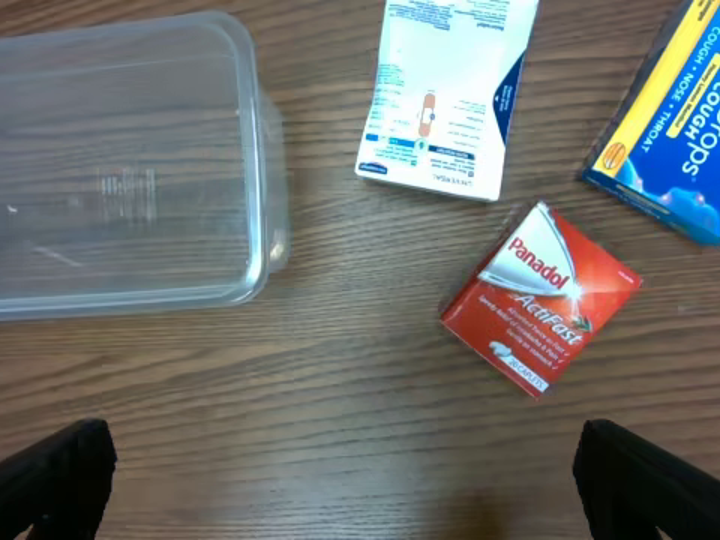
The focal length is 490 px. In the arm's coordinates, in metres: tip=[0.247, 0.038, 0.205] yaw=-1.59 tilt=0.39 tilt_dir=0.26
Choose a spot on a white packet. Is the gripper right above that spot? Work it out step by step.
White packet: at (453, 45)
Spot straight below the gripper: (378, 305)
Offset right in the picture: about 0.040 m
Offset up in the picture: about 0.145 m
Picture right, in the arm's axes = (cos(yaw), sin(yaw)) = (cos(-1.59), sin(-1.59)) = (-0.019, -1.000)
Picture up, in the arm's axes = (-sin(yaw), cos(yaw)) = (1.000, -0.019)
Move = offset right * picture right + offset up * picture up = 0.040 * (-0.019, -1.000) + 0.145 * (1.000, -0.019) = (0.144, -0.043) m
Target = tip + move = (0.247, 0.038) + (0.144, -0.043) = (0.391, -0.005) m
Length of the move = sqrt(0.144^2 + (-0.043)^2) = 0.150 m
Lined up (within 0.02 m)? 0.150 >= 0.02, so no
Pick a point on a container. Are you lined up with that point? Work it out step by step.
Container: at (96, 132)
Spot straight below the gripper: (378, 305)
Offset right in the picture: about -0.193 m
Offset up in the picture: about 0.114 m
Picture right, in the arm's axes = (cos(yaw), sin(yaw)) = (cos(-1.59), sin(-1.59)) = (-0.019, -1.000)
Picture up, in the arm's axes = (-sin(yaw), cos(yaw)) = (1.000, -0.019)
Move = offset right * picture right + offset up * picture up = -0.193 * (-0.019, -1.000) + 0.114 * (1.000, -0.019) = (0.118, 0.191) m
Target = tip + move = (0.247, 0.038) + (0.118, 0.191) = (0.365, 0.229) m
Length of the move = sqrt(0.118^2 + 0.191^2) = 0.225 m
Lined up (within 0.02 m)? 0.225 >= 0.02, so no
